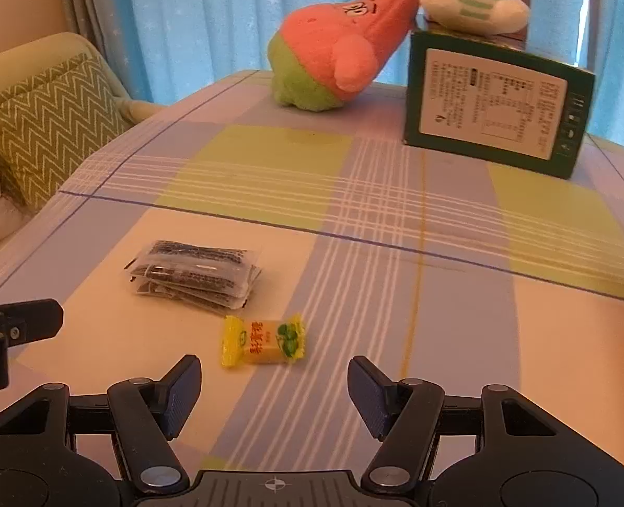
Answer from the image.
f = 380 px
How much is the distance from the small yellow wrapped candy @ (264, 341) to the green box @ (498, 110)?
Answer:
Around 0.33m
How far away from the viewer does the green box @ (498, 110) sit?
Answer:
Around 0.35m
Give me the depth of the small yellow wrapped candy @ (264, 341).
Answer:
Around 0.20m
Guess how far pixel (303, 273) is from the lens.
Answer:
Around 0.26m
depth check: pixel (564, 120) vs pixel (282, 128), which is farther
Answer:
Pixel (282, 128)
What's the camera's distance to pixel (50, 258)?
Answer:
Around 0.27m
